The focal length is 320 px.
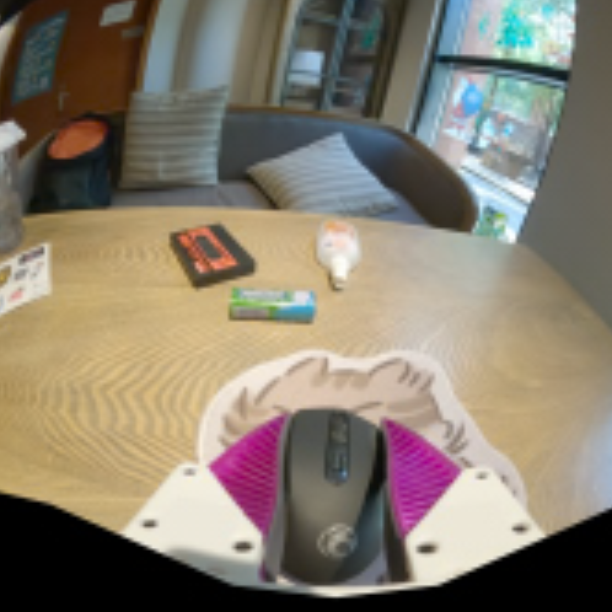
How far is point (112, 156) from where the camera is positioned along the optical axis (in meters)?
1.06

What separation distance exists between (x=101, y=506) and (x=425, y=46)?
2.37 metres

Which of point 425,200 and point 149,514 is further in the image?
point 425,200

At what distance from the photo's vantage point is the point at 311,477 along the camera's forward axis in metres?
0.11

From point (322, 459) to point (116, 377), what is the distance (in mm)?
213

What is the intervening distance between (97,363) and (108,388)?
0.111ft

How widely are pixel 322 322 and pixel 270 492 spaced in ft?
0.83

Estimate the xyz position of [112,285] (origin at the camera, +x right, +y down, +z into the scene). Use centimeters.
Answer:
(-23.2, -2.4, 33.4)

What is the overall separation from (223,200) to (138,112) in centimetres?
56.0

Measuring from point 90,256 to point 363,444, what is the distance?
1.412ft

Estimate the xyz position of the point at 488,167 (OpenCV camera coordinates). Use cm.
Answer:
(96.0, -74.8, 141.1)

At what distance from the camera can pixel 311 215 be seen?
560 millimetres

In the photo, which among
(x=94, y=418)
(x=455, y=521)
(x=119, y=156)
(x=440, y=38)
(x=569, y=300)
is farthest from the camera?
(x=440, y=38)

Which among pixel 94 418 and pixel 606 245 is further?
pixel 606 245

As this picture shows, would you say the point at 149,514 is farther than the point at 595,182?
No

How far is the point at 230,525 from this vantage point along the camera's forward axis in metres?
0.07

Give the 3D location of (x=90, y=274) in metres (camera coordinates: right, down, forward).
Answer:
(-0.279, -0.039, 0.344)

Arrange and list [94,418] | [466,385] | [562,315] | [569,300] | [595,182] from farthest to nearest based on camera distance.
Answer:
[595,182]
[569,300]
[562,315]
[466,385]
[94,418]

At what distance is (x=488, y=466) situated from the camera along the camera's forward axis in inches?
8.56

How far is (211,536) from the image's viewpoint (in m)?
0.07

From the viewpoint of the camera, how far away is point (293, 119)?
3.993ft

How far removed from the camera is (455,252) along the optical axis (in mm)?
547

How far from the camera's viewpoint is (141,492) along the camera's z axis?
17.2 centimetres
